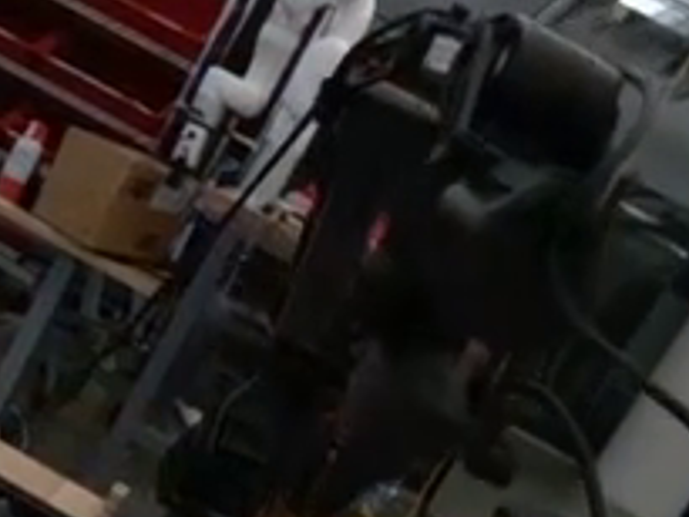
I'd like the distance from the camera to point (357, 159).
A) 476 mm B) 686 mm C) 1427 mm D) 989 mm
B) 686 mm

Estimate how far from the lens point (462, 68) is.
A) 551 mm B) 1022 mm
A) 551 mm

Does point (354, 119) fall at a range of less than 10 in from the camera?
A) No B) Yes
A) No

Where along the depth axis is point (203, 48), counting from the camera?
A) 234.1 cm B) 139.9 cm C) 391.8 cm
C) 391.8 cm

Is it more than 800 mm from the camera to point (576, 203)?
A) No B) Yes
A) No

